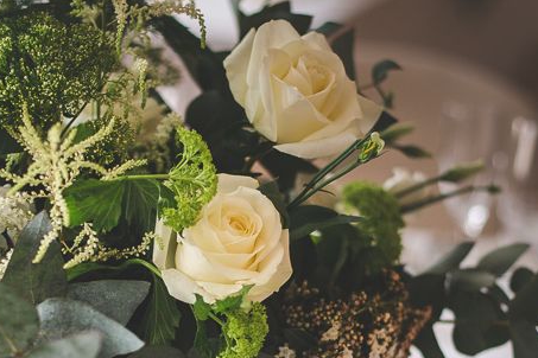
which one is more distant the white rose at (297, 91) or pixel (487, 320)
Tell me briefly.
Pixel (487, 320) sits farther back.
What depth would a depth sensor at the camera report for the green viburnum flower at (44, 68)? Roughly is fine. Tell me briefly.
Approximately 73 cm.
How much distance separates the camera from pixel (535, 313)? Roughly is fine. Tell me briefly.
Maybe 90 cm.
